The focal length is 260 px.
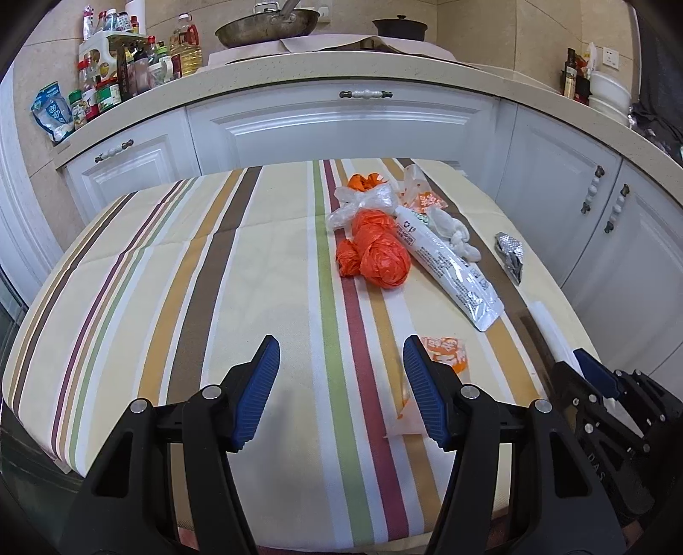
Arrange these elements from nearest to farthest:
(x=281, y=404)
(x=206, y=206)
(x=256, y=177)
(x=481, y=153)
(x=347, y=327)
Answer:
1. (x=281, y=404)
2. (x=347, y=327)
3. (x=206, y=206)
4. (x=256, y=177)
5. (x=481, y=153)

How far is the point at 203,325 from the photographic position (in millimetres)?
203

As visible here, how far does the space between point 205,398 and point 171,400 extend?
13.2 cm

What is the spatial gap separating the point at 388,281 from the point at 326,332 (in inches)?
2.46

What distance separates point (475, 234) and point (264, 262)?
0.801 ft

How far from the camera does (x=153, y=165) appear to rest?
17.81 inches

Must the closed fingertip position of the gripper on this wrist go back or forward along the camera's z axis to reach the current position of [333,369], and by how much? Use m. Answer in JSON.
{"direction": "forward", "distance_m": 0.047}

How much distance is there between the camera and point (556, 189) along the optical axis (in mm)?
462

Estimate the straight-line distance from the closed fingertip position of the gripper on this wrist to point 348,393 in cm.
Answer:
5.5

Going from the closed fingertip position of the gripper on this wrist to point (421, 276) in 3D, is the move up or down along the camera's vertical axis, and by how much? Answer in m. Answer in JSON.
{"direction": "up", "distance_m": 0.035}

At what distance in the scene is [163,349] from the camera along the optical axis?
0.601 ft

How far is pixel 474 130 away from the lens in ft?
1.953

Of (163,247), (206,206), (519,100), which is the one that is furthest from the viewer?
(519,100)

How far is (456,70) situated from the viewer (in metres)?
0.445

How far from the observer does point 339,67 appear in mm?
417

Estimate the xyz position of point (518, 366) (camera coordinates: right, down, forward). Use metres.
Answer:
(0.139, 0.071, 0.166)

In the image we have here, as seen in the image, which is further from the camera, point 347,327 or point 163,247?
point 163,247

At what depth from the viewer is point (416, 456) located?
0.425ft

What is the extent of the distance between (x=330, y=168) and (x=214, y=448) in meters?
0.449

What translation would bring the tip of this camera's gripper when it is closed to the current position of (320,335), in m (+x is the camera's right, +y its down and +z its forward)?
(-0.017, 0.011, 0.067)

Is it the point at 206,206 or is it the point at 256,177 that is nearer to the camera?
the point at 206,206

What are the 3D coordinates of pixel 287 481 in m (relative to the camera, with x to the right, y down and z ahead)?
(-0.033, 0.123, 0.120)

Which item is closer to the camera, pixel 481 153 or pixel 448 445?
pixel 448 445

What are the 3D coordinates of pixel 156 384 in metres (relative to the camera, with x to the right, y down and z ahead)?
(-0.150, 0.086, 0.160)

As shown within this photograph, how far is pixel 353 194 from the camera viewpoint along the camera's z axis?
0.277 m

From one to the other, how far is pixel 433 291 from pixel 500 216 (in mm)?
198

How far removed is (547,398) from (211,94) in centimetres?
67.7
